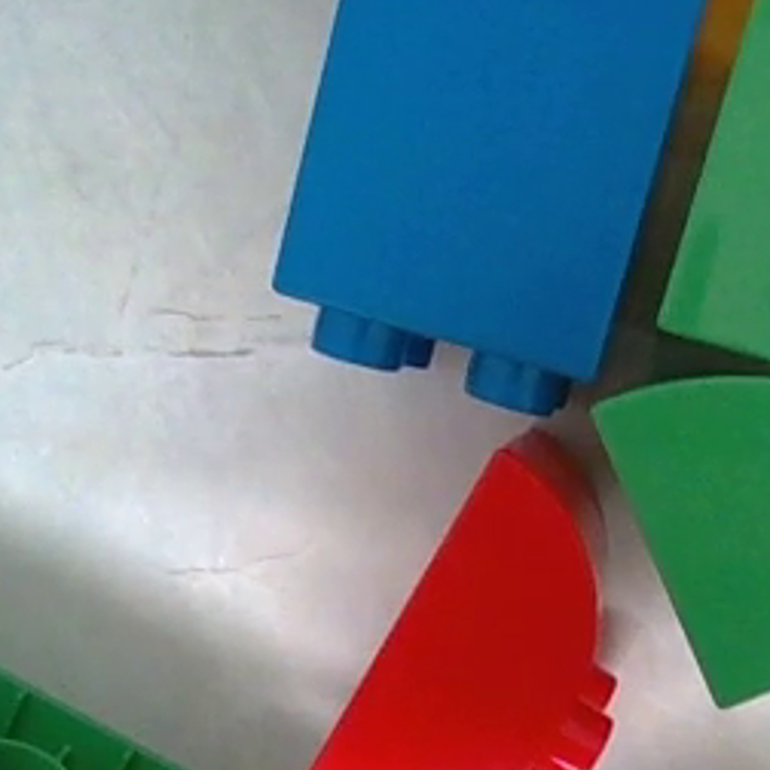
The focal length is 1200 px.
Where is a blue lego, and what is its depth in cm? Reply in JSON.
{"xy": [511, 41], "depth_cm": 10.6}
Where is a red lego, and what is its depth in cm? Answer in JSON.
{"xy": [472, 719], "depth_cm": 11.8}
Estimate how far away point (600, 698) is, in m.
0.130
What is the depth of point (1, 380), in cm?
15.0
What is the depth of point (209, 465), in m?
0.149
